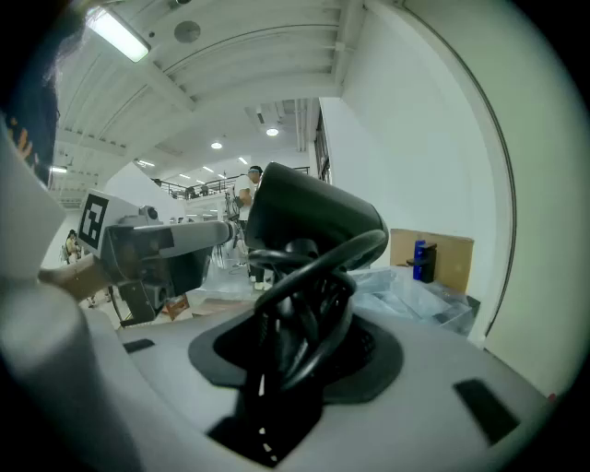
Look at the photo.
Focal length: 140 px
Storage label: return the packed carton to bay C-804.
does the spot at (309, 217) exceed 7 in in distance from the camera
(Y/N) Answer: N
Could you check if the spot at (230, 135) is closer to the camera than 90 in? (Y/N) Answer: N
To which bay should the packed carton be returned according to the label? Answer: The packed carton should be returned to bay C-804.
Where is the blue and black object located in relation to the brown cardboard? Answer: The blue and black object is directly in front of the brown cardboard.
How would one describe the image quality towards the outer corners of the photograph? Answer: Dark, with heavy vignetting.
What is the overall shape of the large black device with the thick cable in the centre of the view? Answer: Roughly cylindrical.
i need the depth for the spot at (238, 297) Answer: About 63.6 in
